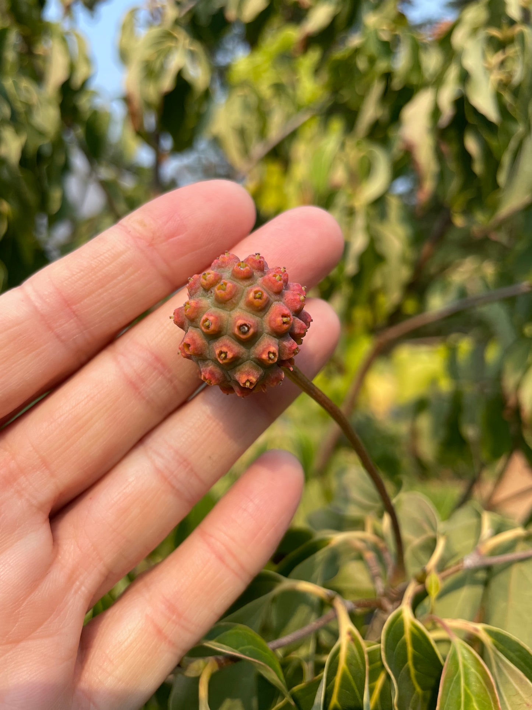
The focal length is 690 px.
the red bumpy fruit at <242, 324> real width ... 27 mm
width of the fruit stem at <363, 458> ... 2 mm
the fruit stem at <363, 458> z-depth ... 149 mm
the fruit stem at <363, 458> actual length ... 49 mm
